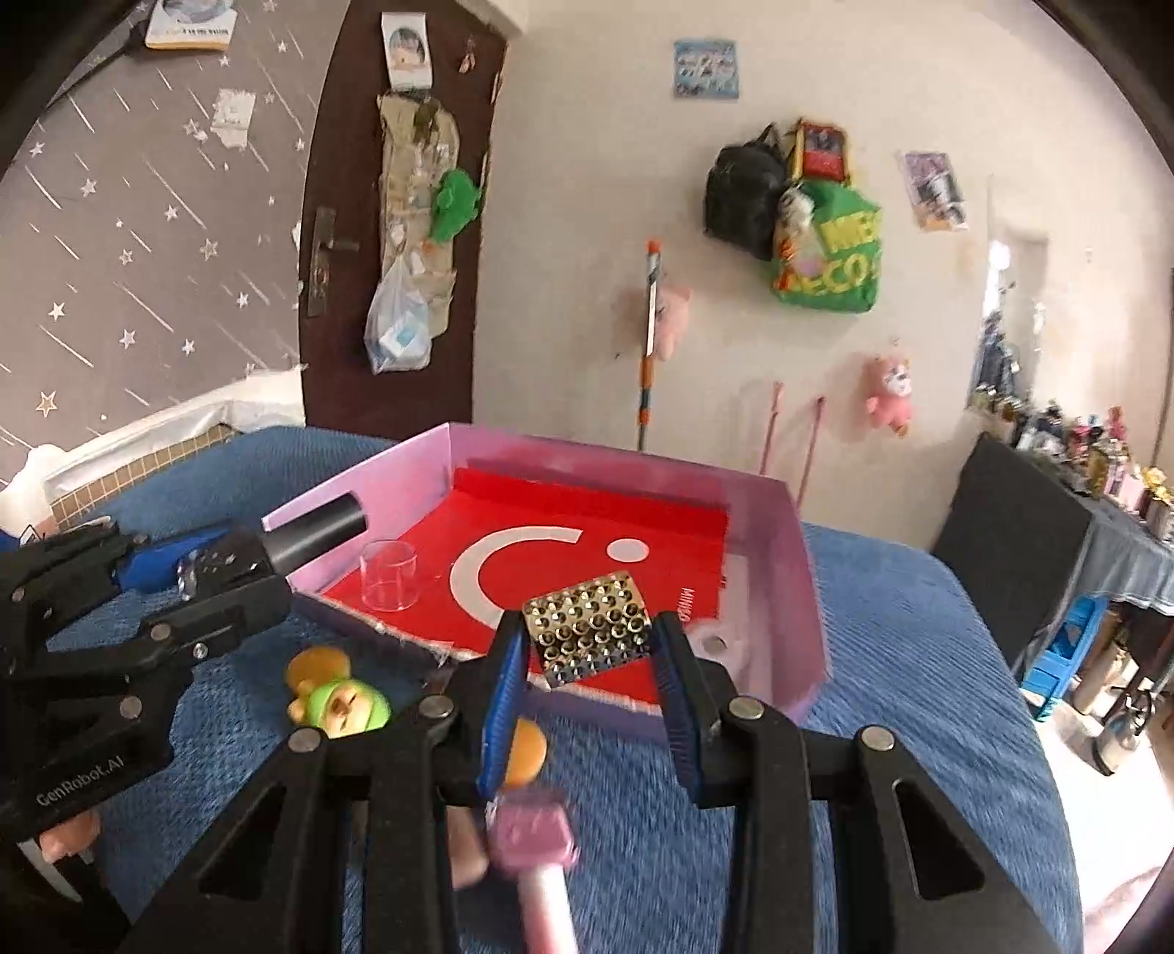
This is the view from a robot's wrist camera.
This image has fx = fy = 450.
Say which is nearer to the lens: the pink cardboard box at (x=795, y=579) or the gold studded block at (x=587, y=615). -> Closer: the gold studded block
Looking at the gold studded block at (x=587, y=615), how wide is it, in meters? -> Approximately 0.030 m.
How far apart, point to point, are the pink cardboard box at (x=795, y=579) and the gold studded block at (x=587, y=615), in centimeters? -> Just about 18.8 cm.
